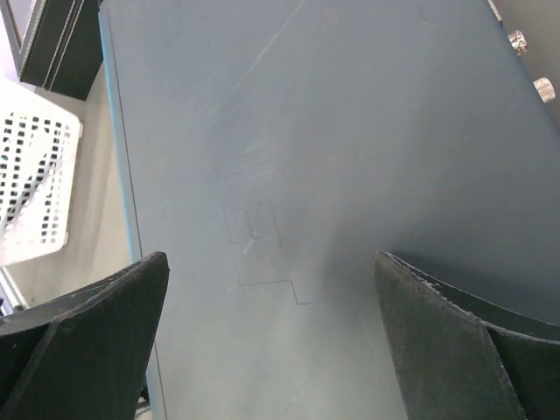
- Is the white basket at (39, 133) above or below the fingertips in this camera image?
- Above.
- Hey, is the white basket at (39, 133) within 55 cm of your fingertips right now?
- Yes.
